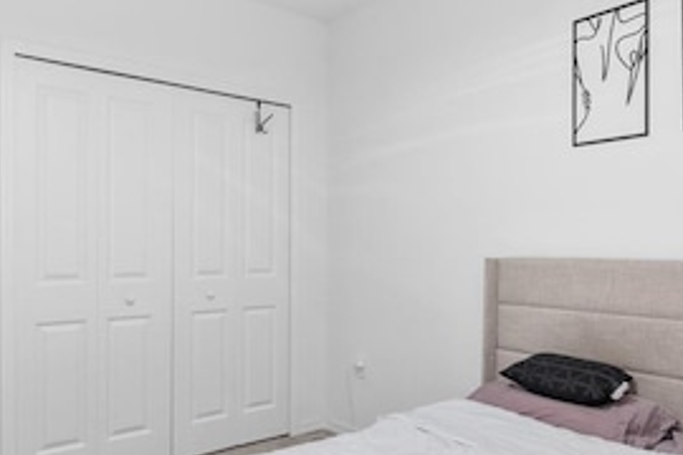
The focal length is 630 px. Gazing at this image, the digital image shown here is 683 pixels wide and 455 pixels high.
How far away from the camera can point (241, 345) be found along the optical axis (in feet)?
12.2

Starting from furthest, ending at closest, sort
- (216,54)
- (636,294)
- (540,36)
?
(216,54), (540,36), (636,294)

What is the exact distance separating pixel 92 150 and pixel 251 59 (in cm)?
111

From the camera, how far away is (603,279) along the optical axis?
2.46 metres

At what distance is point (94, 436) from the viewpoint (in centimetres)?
314

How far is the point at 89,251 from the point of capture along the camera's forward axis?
3.18 m

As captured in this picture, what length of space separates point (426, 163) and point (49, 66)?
1.92 meters

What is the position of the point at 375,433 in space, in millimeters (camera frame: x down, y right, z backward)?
(708, 119, -2074)

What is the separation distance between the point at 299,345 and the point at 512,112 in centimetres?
194

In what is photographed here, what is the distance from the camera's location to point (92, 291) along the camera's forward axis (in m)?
3.17

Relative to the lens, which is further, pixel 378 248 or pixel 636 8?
pixel 378 248

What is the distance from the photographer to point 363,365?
3721 millimetres

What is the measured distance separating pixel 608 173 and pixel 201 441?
257 centimetres

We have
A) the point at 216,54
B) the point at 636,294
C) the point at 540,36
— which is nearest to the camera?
the point at 636,294

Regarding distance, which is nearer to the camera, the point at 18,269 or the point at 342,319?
the point at 18,269

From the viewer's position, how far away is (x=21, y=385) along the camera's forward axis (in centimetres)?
295

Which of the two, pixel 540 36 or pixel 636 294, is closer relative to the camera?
pixel 636 294

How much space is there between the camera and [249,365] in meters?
3.75

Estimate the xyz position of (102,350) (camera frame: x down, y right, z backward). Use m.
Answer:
(0.64, -1.22, -3.20)

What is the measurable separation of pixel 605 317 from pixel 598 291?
10 centimetres

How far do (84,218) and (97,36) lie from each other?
91cm

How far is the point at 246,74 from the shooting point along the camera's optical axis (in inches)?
149

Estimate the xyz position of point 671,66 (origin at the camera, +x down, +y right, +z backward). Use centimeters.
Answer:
(-60, 126, -240)
